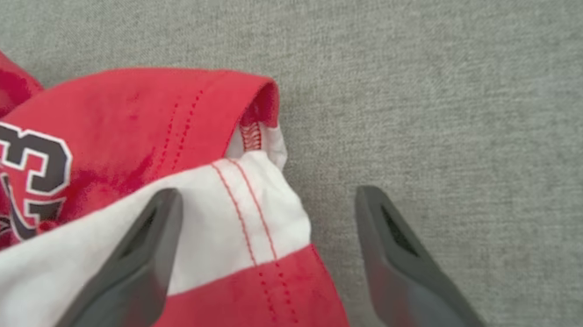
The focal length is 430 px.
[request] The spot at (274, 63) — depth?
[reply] About 15.4 cm.
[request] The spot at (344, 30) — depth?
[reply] About 14.8 cm.
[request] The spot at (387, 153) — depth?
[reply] About 13.4 cm.
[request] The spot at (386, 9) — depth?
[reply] About 14.5 cm.
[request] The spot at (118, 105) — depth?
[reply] About 11.7 cm.
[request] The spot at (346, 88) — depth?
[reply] About 14.3 cm.
